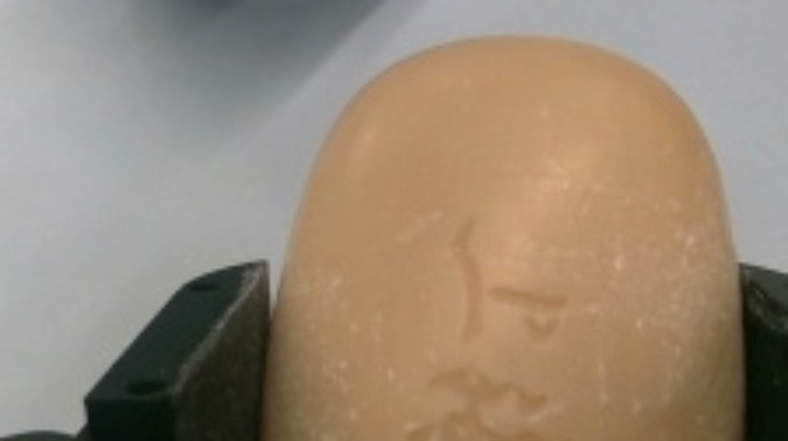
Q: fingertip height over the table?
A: The tips are 7.5 cm up.
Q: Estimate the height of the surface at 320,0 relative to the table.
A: Its height is 0.0 cm.
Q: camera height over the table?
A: The camera is at 17.8 cm.
